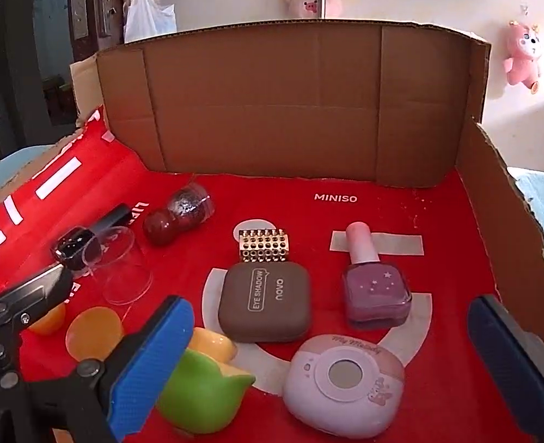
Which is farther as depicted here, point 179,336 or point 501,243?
point 501,243

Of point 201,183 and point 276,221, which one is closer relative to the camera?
point 276,221

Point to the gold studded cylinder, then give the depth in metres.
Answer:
[264,246], 0.198 metres

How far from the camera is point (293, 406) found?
123 millimetres

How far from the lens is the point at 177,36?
0.245 metres

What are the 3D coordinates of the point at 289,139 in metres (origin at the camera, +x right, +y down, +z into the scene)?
(0.014, -0.068, 0.275)

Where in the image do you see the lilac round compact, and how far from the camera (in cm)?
(345, 391), 11.8 cm

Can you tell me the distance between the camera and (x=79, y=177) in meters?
0.280

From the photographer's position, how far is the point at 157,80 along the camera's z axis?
276mm

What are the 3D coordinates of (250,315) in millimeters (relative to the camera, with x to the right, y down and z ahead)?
(-11, 46, 161)

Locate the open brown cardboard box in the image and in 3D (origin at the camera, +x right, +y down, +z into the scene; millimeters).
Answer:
(285, 107), at (9, -91, 259)

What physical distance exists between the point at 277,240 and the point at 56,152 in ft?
0.746

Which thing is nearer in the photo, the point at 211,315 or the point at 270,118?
the point at 211,315

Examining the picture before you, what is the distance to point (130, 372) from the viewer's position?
7.5 cm

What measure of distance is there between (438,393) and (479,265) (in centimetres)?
7.8

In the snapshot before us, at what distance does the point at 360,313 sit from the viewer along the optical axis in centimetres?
16.0

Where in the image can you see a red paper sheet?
(443, 216)

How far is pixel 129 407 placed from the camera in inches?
2.78

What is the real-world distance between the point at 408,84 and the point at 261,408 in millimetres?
228

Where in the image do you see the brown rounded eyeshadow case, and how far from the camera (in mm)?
(266,304), 166 mm

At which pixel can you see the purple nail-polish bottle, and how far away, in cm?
[375,287], 16.6 cm

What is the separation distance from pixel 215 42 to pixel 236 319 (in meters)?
0.208

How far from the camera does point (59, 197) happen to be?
0.258 meters
